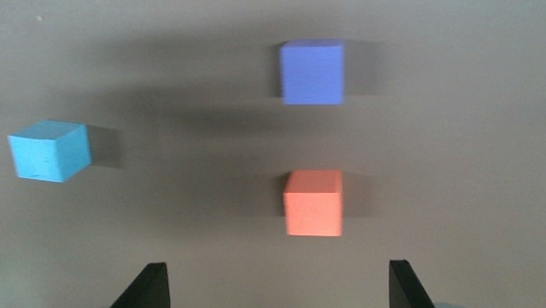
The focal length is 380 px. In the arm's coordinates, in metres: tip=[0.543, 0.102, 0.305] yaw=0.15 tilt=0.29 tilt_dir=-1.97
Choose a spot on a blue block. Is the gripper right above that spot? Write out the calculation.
Blue block: at (51, 150)
Where the gripper would land: (327, 104)
Gap right in the image ≈ -0.340 m
Gap up in the image ≈ -0.067 m
Image right, in the arm's axes = (cos(yaw), sin(yaw)) = (cos(0.15), sin(0.15)) = (0.989, 0.149)
Image up, in the arm's axes = (-sin(yaw), cos(yaw)) = (-0.149, 0.989)
Move = gap right · image right + gap up · image up = -0.340 · (0.989, 0.149) + (-0.067) · (-0.149, 0.989) = (-0.326, -0.117) m
Target = tip + move = (0.543, 0.102) + (-0.326, -0.117) = (0.217, -0.015) m
Distance to move = √((-0.326)² + (-0.117)²) = 0.346 m
Lined up (within 0.02 m)? 0.346 ≥ 0.02, so no
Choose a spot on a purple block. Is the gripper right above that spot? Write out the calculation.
Purple block: at (313, 72)
Where the gripper would land: (327, 104)
Gap right in the image ≈ -0.014 m
Gap up in the image ≈ 0.034 m
Image right, in the arm's axes = (cos(yaw), sin(yaw)) = (cos(0.15), sin(0.15)) = (0.989, 0.149)
Image up, in the arm's axes = (-sin(yaw), cos(yaw)) = (-0.149, 0.989)
Move = gap right · image right + gap up · image up = -0.014 · (0.989, 0.149) + 0.034 · (-0.149, 0.989) = (-0.019, 0.032) m
Target = tip + move = (0.543, 0.102) + (-0.019, 0.032) = (0.524, 0.134) m
Distance to move = √((-0.019)² + 0.032²) = 0.037 m
Lined up (within 0.02 m)? 0.037 ≥ 0.02, so no
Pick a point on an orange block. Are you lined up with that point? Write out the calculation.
Orange block: at (313, 203)
Where the gripper would land: (327, 104)
Gap right in the image ≈ -0.015 m
Gap up in the image ≈ -0.121 m
Image right, in the arm's axes = (cos(yaw), sin(yaw)) = (cos(0.15), sin(0.15)) = (0.989, 0.149)
Image up, in the arm's axes = (-sin(yaw), cos(yaw)) = (-0.149, 0.989)
Move = gap right · image right + gap up · image up = -0.015 · (0.989, 0.149) + (-0.121) · (-0.149, 0.989) = (0.003, -0.122) m
Target = tip + move = (0.543, 0.102) + (0.003, -0.122) = (0.546, -0.020) m
Distance to move = √(0.003² + (-0.122)²) = 0.122 m
Lined up (within 0.02 m)? 0.122 ≥ 0.02, so no
